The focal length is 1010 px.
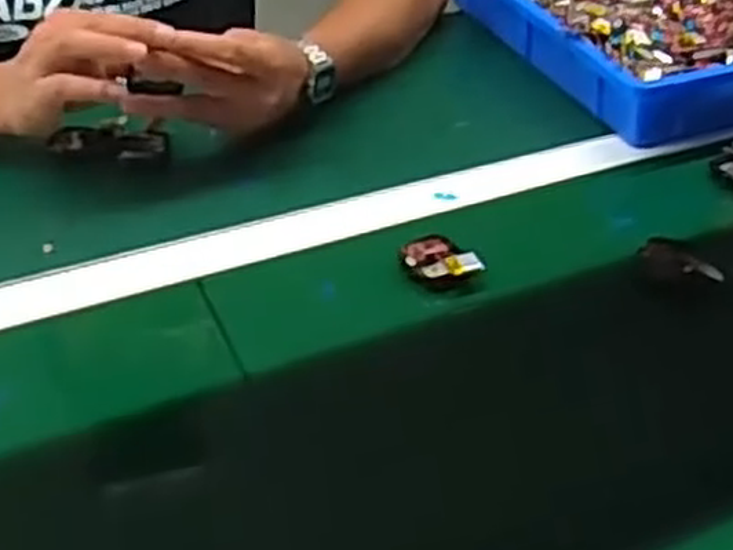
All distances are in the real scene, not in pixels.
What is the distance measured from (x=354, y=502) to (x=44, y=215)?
29.2 cm

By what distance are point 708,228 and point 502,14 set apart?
13.20 inches

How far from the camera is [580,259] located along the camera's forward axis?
0.653 meters

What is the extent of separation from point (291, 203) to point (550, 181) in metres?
0.194

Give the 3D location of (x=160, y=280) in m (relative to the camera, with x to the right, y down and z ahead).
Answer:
(-0.124, 0.002, 0.652)

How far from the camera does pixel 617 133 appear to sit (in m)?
0.775

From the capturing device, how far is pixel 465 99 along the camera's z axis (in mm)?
847

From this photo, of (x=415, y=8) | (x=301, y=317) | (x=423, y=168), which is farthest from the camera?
(x=415, y=8)

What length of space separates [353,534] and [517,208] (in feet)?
0.844

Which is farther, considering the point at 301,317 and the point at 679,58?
the point at 679,58

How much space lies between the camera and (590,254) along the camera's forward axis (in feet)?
2.156

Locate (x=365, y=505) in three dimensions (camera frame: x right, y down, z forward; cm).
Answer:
(0.2, 16.2, 73.5)

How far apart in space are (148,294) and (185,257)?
0.032 meters

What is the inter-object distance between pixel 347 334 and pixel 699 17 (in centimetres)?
46.0

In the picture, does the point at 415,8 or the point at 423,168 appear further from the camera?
the point at 415,8

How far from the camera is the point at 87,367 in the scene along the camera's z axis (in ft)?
2.023

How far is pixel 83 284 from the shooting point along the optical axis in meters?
0.645

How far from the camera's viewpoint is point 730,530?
0.498 meters

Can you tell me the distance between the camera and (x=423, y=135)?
80.8cm

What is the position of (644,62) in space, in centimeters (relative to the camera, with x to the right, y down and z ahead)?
(22.4, -17.2, 78.3)

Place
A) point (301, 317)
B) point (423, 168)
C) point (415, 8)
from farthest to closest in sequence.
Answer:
point (415, 8), point (423, 168), point (301, 317)

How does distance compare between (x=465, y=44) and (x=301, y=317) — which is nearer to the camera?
(x=301, y=317)

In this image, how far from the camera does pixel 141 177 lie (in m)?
0.765
